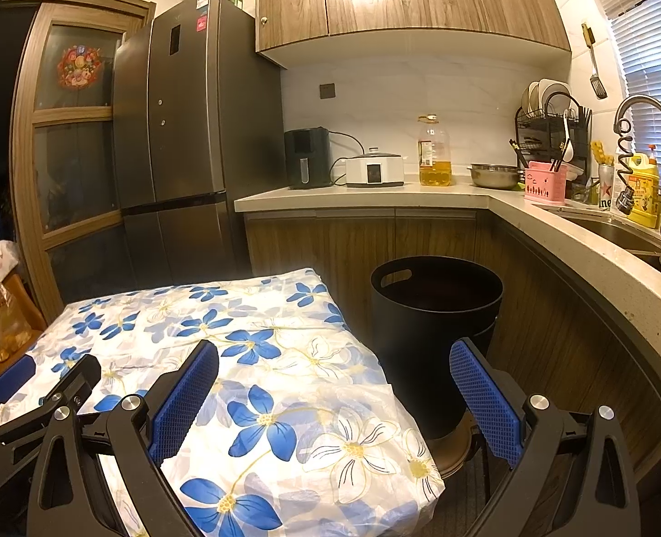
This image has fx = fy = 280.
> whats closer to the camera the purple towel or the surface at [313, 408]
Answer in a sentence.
This photo doesn't show any purple towel.
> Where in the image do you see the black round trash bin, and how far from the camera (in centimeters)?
[436, 328], 34.8 centimetres
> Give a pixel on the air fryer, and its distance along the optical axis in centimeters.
[306, 157], 127.6 centimetres
